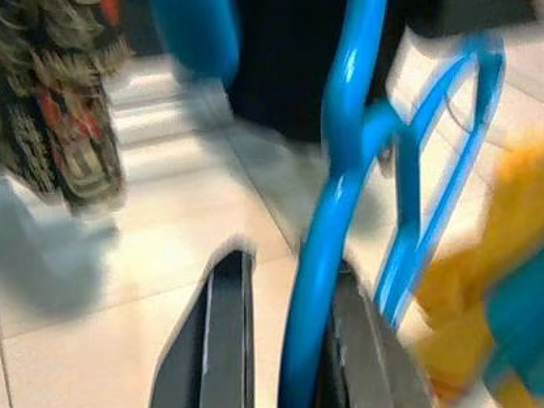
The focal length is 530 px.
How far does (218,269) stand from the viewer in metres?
0.091

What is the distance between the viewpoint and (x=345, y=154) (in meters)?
0.083

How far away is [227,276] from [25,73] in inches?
26.13

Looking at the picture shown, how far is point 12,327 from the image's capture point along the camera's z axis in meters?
0.867

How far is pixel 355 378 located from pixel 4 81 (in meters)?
0.742

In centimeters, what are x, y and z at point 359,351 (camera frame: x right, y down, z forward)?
(1.2, 2.1, 7.5)

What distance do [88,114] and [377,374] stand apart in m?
0.690

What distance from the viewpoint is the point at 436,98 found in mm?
153

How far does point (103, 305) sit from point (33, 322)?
0.118 meters

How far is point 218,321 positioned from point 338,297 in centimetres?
1.9

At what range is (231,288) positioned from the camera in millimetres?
86

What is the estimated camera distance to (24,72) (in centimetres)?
64.8

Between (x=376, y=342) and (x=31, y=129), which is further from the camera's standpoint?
(x=31, y=129)

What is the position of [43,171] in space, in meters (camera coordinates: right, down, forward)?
(-0.353, -0.050, 0.796)

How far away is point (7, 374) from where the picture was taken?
2.709 feet

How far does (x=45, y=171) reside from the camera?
79.5 centimetres

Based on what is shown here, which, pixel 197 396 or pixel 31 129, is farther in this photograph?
pixel 31 129

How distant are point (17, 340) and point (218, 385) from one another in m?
0.913

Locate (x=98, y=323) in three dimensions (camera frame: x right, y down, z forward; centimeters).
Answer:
(-30.0, 20.6, 89.7)

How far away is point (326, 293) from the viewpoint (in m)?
0.080
